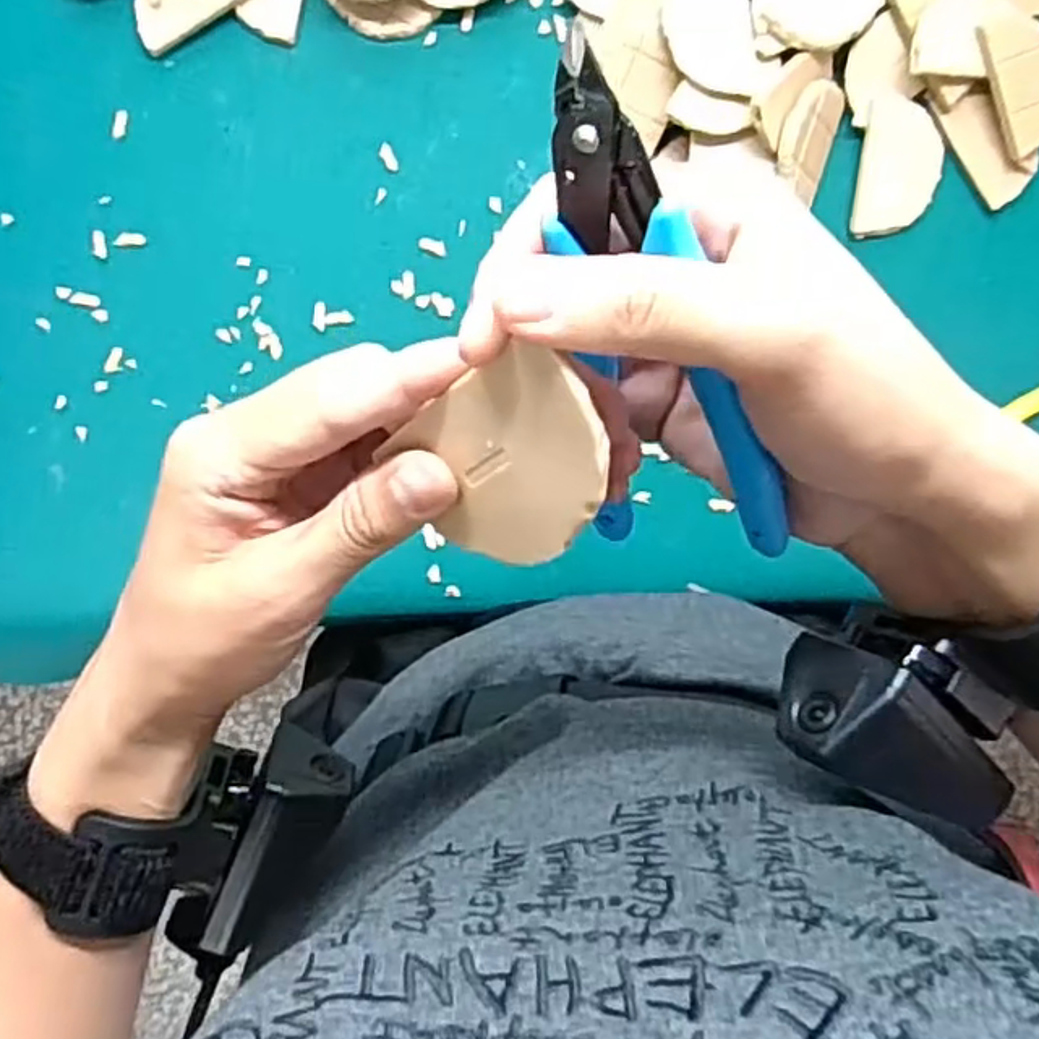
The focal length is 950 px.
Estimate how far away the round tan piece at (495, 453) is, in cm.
20.7
